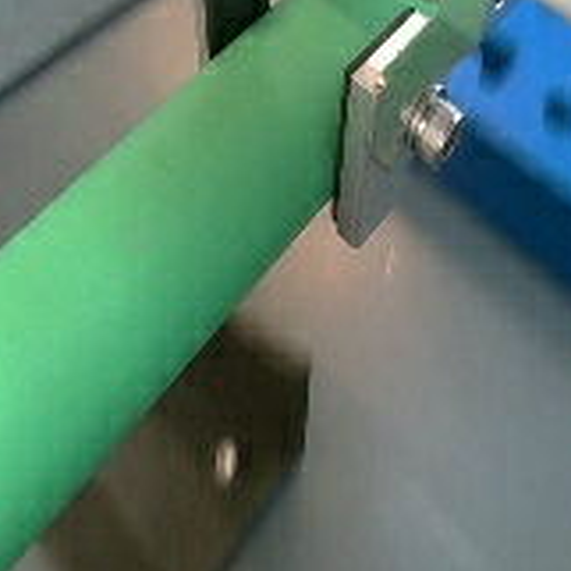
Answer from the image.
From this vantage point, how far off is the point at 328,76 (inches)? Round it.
roughly 5in
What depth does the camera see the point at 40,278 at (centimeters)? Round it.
roughly 11cm
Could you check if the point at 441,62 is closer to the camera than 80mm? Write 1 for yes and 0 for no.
0
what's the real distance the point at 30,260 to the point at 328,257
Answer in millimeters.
roughly 234mm
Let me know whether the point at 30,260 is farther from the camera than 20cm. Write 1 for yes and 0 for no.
0
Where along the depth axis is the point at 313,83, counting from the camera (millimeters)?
roughly 128mm
